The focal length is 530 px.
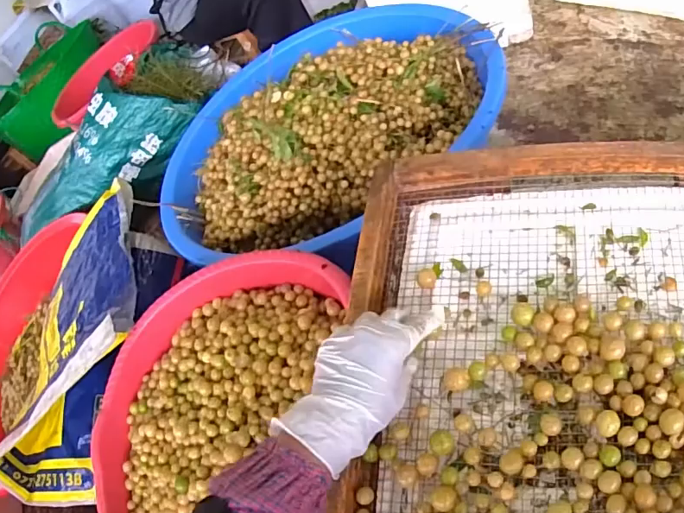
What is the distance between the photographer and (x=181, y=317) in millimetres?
730

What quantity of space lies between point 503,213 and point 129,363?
0.537m

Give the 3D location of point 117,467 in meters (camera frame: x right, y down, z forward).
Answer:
(-0.328, 0.260, 0.650)

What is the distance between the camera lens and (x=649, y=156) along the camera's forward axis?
444mm

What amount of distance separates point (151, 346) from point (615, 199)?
61.7cm

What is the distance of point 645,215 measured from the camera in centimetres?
44.5

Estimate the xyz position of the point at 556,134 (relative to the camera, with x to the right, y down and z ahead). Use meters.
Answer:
(0.377, -0.241, 0.913)

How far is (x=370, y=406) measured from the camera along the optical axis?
35.1 centimetres

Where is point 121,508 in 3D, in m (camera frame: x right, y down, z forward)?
(-0.324, 0.309, 0.623)

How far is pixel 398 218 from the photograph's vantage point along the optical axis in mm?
545

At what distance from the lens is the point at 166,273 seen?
99.5 cm

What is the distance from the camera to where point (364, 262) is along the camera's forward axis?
1.615 feet

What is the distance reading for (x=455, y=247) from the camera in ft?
1.649

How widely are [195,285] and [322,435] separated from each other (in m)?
0.453

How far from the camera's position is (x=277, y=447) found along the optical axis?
31.8 cm
